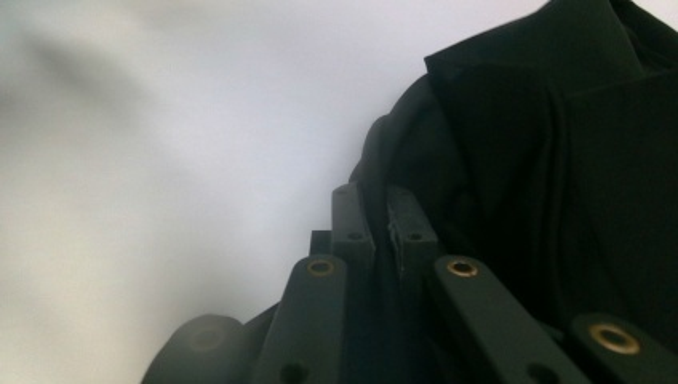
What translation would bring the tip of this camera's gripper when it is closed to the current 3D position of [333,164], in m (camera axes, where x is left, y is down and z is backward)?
(0.011, -0.017, -0.019)

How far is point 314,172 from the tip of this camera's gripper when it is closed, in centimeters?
2.8

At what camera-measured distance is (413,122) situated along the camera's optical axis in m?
0.133

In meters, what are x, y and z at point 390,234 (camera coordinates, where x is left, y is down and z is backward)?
(-0.013, 0.011, -0.087)

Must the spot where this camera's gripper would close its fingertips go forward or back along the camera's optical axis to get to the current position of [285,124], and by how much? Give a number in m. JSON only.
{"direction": "forward", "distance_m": 0.029}

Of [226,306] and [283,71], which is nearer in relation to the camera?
[226,306]

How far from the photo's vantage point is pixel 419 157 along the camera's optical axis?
13.2cm

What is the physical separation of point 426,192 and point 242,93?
0.289 ft

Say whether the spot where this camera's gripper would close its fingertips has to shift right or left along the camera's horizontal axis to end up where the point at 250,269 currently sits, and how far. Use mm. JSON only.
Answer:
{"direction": "left", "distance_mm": 37}

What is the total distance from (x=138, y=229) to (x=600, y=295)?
0.168 metres

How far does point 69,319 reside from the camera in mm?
107

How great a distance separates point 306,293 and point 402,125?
0.084 meters

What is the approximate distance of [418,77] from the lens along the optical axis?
5.76 inches

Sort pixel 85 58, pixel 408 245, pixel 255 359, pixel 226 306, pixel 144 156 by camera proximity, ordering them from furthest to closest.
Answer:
1. pixel 85 58
2. pixel 144 156
3. pixel 226 306
4. pixel 408 245
5. pixel 255 359

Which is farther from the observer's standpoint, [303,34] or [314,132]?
[303,34]

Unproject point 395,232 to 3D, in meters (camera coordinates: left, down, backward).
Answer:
(-0.014, 0.010, -0.083)

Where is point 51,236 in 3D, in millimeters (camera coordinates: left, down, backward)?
(101, 16, -121)

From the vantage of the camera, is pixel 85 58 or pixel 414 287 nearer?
pixel 414 287

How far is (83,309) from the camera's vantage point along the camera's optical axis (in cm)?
10.9

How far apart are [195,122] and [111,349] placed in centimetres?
8.6

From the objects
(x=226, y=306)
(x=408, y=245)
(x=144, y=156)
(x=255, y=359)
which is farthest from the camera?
(x=144, y=156)

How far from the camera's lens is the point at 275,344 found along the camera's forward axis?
51 millimetres

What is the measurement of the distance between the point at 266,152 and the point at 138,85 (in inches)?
2.86

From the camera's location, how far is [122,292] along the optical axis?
0.363 feet

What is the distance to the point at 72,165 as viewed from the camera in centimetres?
13.5

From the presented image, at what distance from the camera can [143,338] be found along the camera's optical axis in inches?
4.09

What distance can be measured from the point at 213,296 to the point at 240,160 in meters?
0.051
